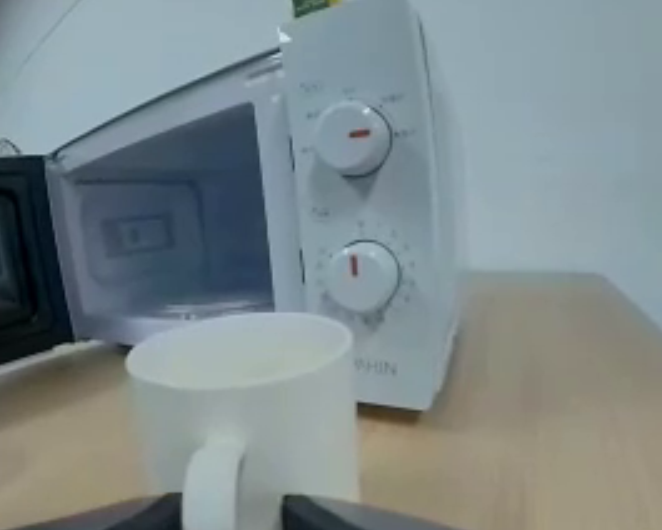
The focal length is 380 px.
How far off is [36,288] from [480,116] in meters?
0.885

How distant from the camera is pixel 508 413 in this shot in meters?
0.232

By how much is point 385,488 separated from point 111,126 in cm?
37.0

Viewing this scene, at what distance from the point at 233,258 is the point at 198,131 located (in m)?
0.313

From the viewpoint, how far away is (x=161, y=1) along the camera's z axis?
115.6 cm

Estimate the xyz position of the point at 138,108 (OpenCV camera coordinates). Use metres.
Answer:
(-0.164, -0.144, 0.297)

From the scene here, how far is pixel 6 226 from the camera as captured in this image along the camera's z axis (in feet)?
1.056

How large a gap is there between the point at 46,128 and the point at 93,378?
6.592 ft

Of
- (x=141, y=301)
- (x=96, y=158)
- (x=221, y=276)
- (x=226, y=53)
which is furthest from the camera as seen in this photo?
(x=226, y=53)

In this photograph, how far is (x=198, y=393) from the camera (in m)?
0.093

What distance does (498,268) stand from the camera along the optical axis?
2.768 feet

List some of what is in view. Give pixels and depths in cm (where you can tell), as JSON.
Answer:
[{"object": "cup", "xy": [246, 391], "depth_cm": 9.5}, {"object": "microwave", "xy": [293, 188]}]

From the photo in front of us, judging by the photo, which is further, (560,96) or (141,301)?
(560,96)

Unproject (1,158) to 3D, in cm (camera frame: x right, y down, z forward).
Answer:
(-34.6, -12.6, 30.5)

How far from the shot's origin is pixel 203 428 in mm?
94

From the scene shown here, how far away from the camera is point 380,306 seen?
0.204 meters

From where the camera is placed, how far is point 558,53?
724mm

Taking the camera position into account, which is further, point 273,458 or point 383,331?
point 383,331
